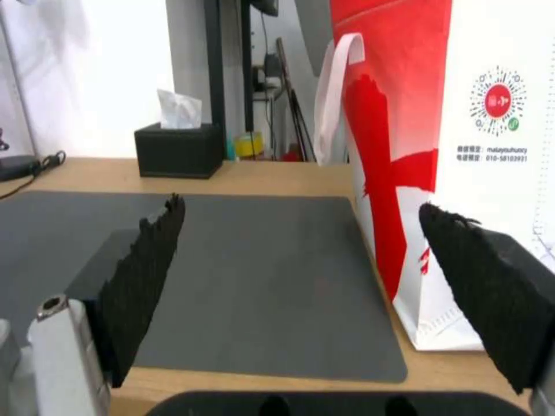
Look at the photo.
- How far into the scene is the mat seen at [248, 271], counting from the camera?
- 422 mm
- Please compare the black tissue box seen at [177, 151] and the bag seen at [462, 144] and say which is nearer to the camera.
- The bag
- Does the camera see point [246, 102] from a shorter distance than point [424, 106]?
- Nope
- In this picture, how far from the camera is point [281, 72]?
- 2622 mm
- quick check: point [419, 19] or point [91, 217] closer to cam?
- Point [419, 19]
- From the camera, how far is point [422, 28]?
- 250 mm
